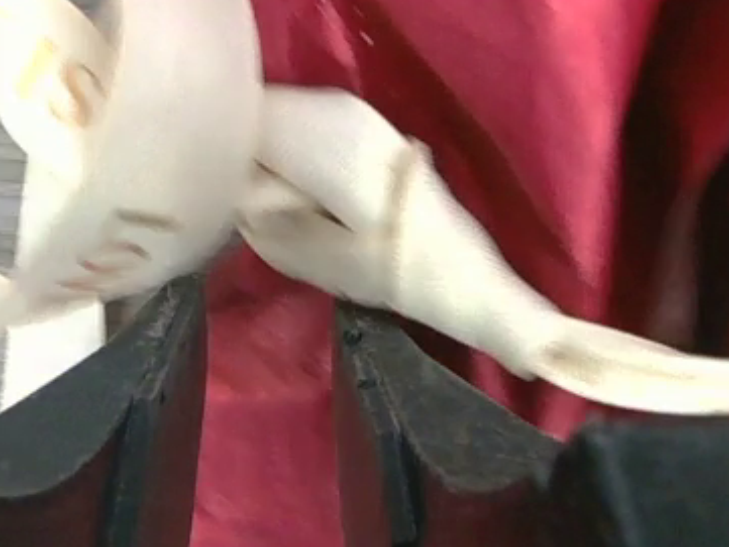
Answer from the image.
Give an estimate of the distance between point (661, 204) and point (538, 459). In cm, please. 7.0 cm.
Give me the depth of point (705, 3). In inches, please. 5.5 in.
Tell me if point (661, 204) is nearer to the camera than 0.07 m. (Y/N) N.
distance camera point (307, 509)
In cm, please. 17.4 cm.
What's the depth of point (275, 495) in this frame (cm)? 17.3 cm.
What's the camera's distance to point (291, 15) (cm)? 13.2 cm.
